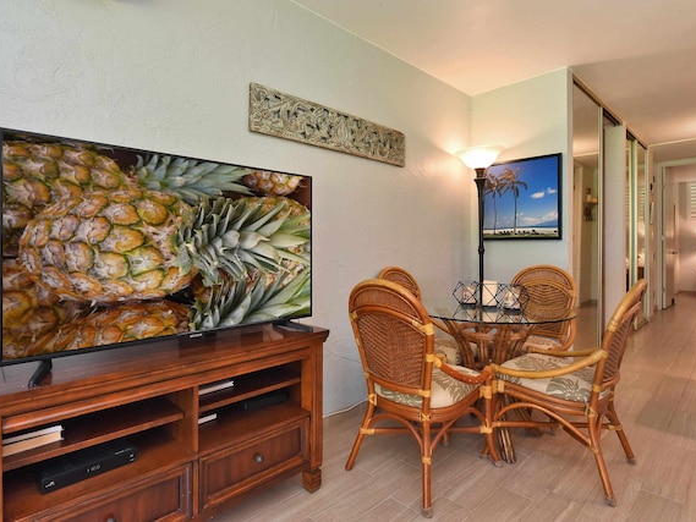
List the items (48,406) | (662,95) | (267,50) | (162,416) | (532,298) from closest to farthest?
(48,406) < (162,416) < (267,50) < (532,298) < (662,95)

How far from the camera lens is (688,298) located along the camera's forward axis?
790cm

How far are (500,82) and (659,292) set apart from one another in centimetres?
529

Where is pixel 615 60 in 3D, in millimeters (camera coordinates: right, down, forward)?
(2067, -1549, 3122)

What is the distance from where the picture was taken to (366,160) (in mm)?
2765

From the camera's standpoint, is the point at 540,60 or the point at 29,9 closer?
the point at 29,9

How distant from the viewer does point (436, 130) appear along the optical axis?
3360 millimetres

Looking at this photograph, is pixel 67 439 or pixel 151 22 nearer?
pixel 67 439

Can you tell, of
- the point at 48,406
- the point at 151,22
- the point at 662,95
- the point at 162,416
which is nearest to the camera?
the point at 48,406

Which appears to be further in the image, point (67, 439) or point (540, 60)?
point (540, 60)

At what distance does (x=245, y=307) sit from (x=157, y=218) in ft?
1.67

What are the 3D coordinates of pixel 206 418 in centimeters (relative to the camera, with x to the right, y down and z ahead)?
(-58, 64, 161)

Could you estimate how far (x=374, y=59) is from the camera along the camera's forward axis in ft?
9.23

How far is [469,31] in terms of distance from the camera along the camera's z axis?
2623 mm

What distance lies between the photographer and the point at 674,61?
3.17 metres

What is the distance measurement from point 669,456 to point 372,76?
286 cm

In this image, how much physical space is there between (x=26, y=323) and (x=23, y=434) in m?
0.33

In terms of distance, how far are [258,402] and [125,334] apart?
666 millimetres

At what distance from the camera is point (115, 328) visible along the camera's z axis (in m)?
1.36

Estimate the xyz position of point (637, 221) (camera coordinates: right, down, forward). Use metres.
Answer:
(3.69, -0.50, 5.15)

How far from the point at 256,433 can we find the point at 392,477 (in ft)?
2.50

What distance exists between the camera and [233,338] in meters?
1.68

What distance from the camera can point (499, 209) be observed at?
3.55 metres
